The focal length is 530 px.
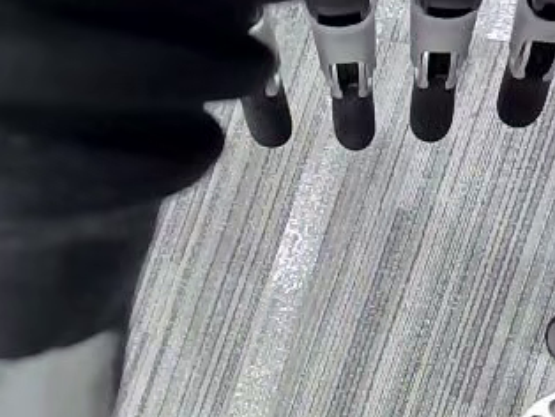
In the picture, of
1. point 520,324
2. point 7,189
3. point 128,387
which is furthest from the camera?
point 128,387

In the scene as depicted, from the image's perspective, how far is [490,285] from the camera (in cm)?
53.8

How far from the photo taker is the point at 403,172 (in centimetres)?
59.2

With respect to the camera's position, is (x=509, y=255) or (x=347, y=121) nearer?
(x=347, y=121)

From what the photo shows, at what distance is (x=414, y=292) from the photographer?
1.874 ft

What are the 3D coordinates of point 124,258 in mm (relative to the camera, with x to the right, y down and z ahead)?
(-20, 7, 72)

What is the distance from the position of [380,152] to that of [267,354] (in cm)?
27.3

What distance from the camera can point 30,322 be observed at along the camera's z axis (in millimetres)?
64

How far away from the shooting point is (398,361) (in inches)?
22.52

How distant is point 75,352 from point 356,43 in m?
0.11

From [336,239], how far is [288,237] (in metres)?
0.06

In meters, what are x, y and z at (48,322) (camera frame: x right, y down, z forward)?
(-0.026, 0.013, 0.065)

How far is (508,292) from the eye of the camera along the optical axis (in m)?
0.53

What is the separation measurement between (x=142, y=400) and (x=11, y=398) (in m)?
0.69

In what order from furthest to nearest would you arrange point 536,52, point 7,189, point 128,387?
point 128,387, point 536,52, point 7,189

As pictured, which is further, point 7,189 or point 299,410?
point 299,410

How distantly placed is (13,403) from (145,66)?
42 mm

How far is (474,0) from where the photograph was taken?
0.12 meters

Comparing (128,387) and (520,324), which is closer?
(520,324)

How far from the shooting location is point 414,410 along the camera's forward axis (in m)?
0.56

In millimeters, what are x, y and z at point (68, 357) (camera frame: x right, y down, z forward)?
(-25, 18, 68)

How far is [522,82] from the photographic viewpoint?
0.15m

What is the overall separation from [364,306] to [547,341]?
0.635ft
